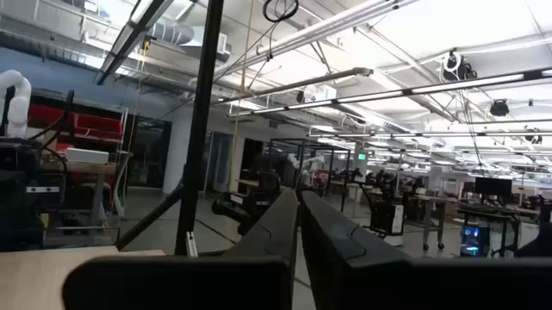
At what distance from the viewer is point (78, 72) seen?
12.383 feet

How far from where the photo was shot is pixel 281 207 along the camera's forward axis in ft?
0.29

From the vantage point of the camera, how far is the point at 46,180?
1.686ft

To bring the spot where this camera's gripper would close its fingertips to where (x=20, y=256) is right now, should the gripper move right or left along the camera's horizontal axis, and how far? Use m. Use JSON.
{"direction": "left", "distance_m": 0.374}

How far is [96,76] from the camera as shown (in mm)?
3871

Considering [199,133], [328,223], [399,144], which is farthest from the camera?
[399,144]

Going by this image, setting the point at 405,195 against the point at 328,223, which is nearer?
the point at 328,223

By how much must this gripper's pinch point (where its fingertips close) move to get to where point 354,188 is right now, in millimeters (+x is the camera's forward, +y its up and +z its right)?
(3931, -427, 1092)

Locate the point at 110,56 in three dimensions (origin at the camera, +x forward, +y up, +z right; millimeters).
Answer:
(3418, 1250, -2064)

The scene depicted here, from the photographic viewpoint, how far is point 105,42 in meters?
3.38

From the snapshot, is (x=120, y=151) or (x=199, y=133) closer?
(x=199, y=133)

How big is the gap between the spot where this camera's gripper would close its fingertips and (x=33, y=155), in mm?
685

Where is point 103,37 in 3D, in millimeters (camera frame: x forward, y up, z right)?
(3280, 1426, -2065)

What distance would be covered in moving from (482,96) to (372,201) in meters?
2.16

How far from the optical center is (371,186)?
3871 mm

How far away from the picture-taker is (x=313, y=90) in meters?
4.29

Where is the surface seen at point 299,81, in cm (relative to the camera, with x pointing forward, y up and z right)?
(404.6, 110.3, 31.6)

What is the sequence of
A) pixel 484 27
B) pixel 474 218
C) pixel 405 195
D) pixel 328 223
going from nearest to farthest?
pixel 328 223
pixel 484 27
pixel 474 218
pixel 405 195

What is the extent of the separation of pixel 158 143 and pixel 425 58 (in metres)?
3.86

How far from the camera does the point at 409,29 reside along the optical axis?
9.123 ft

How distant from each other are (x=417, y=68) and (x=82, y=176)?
12.469ft

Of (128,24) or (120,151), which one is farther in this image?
(120,151)

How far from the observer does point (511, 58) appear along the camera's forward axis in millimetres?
2904

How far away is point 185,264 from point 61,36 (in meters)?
4.36

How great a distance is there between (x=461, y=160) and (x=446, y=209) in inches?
34.52

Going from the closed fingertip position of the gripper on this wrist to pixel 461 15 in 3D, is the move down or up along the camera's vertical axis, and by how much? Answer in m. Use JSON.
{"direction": "up", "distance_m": 1.288}

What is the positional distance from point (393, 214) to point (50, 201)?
3343mm
